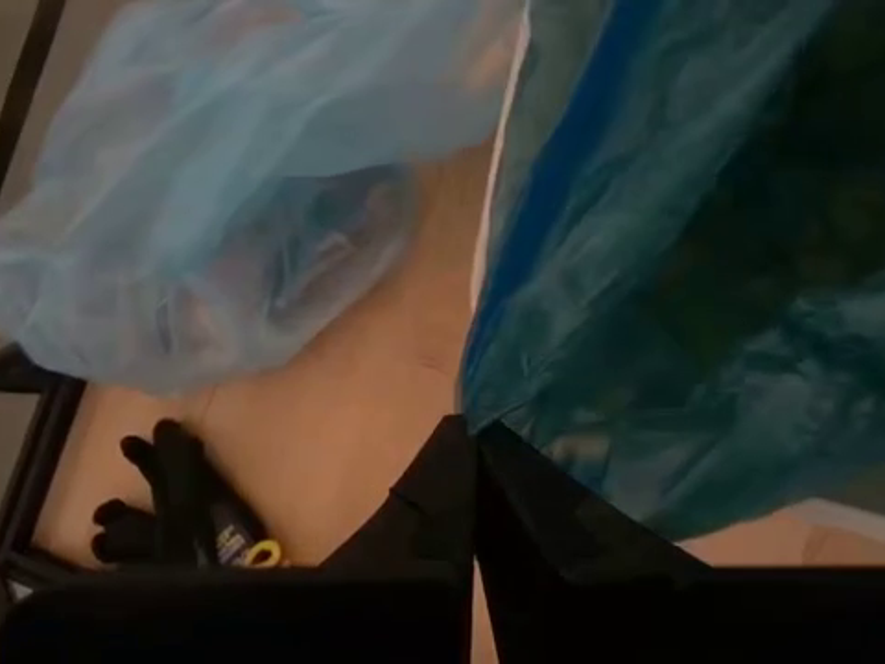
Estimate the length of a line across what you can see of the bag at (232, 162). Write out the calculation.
Real size: about 23.1 cm
Opposite edges: (88, 65), (387, 268)
Size in the image = sqrt((387 - 88)^2 + (268 - 65)^2) = 361 px
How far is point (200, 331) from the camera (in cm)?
39.0
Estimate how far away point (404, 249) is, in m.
0.418
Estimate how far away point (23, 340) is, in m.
0.386
